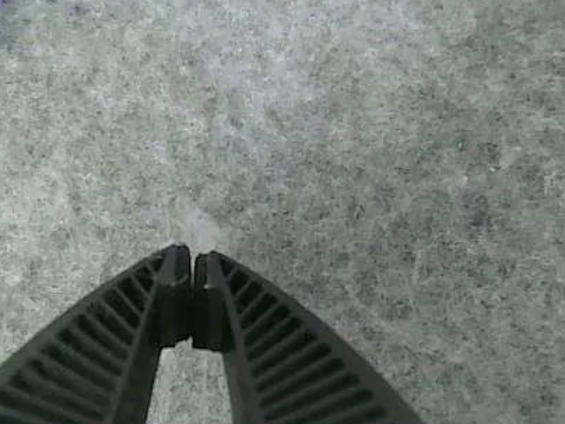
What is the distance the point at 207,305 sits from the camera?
11.9cm

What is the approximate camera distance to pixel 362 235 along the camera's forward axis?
0.539 ft

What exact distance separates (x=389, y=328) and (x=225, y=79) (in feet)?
0.25

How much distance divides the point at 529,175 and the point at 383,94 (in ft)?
0.14

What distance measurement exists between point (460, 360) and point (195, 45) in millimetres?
106

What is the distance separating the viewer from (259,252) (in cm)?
16.3

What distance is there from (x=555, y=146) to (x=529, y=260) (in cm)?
3.1

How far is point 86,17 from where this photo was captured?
6.66 inches

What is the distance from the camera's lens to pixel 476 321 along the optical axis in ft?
0.53

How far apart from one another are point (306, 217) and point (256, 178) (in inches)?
0.66

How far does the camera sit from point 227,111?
0.549ft

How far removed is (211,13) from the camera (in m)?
0.17

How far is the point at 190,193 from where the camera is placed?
0.17 m

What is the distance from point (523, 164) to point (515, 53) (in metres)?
0.03

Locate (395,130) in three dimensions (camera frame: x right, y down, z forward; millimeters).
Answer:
(30, -22, 168)

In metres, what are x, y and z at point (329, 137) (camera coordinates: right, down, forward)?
(0.012, -0.020, 0.167)

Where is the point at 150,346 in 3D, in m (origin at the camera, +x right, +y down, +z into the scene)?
(-0.022, 0.023, 0.108)

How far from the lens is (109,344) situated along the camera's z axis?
102 millimetres
